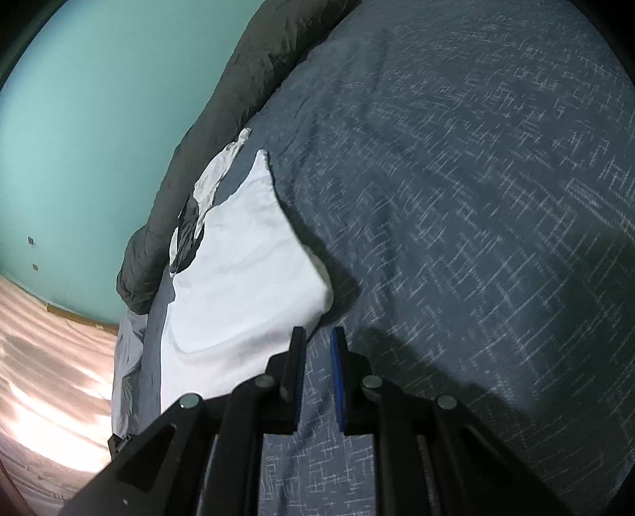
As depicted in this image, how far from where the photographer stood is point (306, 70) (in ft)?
1.573

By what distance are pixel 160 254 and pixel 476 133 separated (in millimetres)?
1145

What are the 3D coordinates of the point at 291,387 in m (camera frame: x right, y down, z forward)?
(-0.010, 0.040, 0.079)

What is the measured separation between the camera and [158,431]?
0.164ft

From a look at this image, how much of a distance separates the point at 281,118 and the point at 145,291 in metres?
1.099

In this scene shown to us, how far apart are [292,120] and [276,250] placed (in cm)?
29.7

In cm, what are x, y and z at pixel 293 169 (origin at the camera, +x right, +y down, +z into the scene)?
(-3.2, -12.4, 27.8)

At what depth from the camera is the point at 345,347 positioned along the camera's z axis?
0.105 meters

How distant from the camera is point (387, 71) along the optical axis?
0.665ft

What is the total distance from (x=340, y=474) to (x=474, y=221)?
151 millimetres

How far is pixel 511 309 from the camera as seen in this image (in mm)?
73

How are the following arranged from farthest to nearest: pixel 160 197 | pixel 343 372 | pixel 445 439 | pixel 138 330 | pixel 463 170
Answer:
pixel 138 330, pixel 160 197, pixel 463 170, pixel 343 372, pixel 445 439

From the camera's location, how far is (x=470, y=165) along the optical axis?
0.357 ft

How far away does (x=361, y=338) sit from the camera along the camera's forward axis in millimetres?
135

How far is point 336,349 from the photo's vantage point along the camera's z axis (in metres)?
0.104

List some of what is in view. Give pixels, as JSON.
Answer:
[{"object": "white garment", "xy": [237, 278]}]

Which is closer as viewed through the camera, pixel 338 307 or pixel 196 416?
pixel 196 416

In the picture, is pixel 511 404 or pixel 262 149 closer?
pixel 511 404
